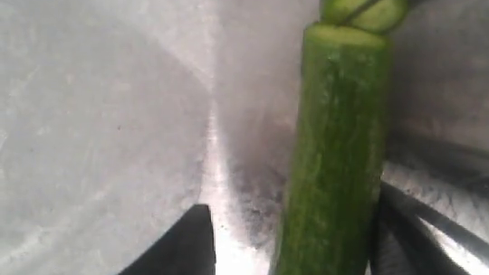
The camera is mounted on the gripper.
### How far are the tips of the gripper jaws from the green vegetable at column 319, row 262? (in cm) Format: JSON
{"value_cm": 2}

